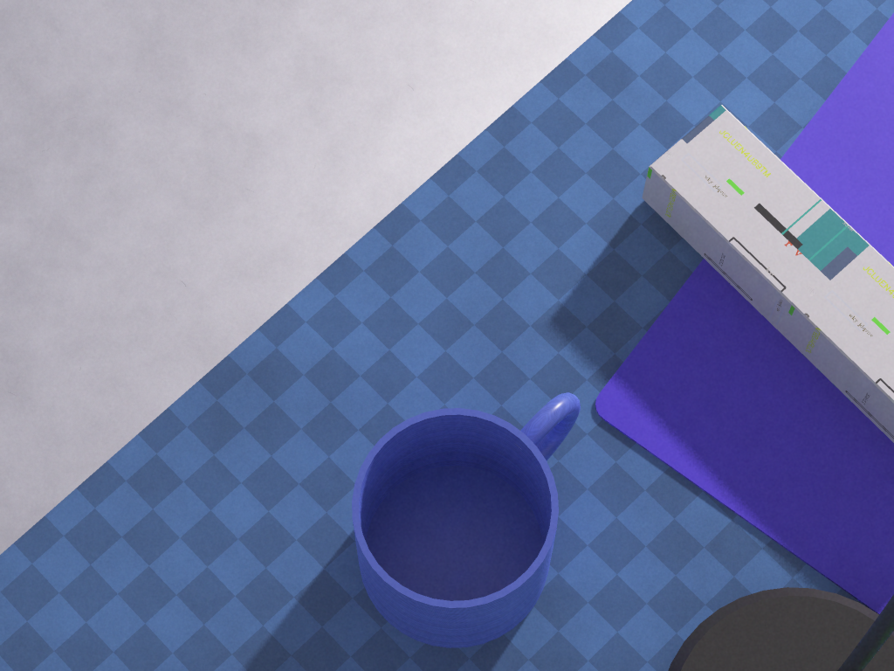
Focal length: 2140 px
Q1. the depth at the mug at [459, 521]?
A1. 0.978 metres

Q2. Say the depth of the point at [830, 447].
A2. 0.993 metres

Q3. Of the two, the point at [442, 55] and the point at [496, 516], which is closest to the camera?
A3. the point at [496, 516]

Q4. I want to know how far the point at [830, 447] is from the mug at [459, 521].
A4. 0.176 metres

